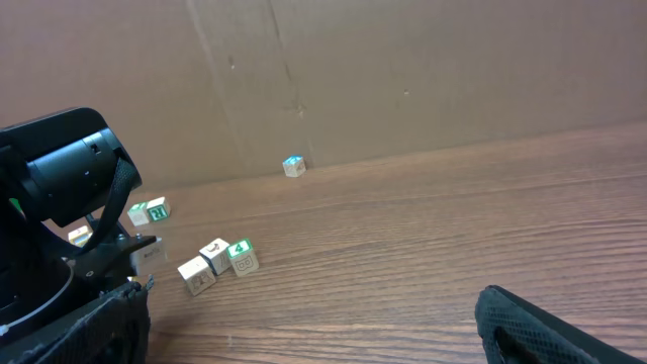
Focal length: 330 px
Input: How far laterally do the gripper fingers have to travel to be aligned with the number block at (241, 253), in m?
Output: 0.098 m left.
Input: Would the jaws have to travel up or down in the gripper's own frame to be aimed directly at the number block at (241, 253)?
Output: Down.
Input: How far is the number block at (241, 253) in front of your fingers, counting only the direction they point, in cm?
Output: 25.1 cm.
